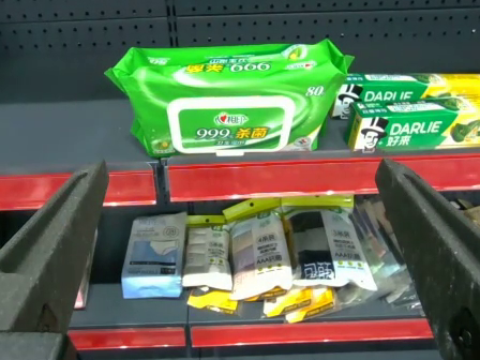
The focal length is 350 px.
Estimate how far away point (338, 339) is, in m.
0.713
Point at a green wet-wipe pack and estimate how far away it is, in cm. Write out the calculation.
Location: (229, 101)
Edges: (132, 104), (335, 95)
Apparent size = sqrt((335 - 132)**2 + (104 - 95)**2) = 203 px
Real size ~ 18.3 cm
Depth = focal length * real size / apparent size = 350 * 18.3 / 203 = 31.6 cm
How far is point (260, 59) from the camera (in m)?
0.323
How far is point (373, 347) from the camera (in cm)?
75.2
